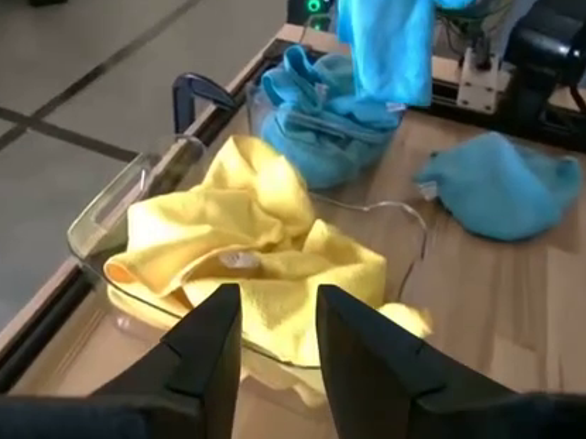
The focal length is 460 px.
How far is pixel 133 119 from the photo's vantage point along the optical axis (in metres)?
2.06

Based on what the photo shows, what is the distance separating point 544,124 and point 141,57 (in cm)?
230.2

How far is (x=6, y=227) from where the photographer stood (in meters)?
1.53

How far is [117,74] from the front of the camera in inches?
92.02

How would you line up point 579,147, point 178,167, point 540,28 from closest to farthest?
point 178,167, point 540,28, point 579,147

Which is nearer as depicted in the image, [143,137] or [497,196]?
[497,196]

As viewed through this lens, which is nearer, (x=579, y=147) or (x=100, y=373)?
(x=100, y=373)

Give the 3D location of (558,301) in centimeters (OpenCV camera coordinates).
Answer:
(25.8, 8.1, 47.6)

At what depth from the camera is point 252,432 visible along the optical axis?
1.151ft

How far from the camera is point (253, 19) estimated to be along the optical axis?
2.89m

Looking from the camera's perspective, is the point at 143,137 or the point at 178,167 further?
the point at 143,137

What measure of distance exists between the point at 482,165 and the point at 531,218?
7.6 centimetres

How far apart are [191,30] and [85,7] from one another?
771mm

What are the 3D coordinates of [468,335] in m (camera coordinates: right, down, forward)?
(0.159, 0.106, 0.436)

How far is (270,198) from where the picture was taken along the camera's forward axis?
1.313 feet

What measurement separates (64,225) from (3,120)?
31.41 inches

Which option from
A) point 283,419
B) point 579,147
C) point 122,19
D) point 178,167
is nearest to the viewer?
point 283,419

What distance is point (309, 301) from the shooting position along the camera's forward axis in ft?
1.05

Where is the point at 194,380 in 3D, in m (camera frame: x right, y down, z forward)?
(-0.013, 0.022, 0.060)

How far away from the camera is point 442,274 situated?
1.584 feet

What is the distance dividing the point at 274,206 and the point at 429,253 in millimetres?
195

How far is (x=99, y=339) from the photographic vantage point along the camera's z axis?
0.39m

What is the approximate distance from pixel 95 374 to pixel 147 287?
11.1cm
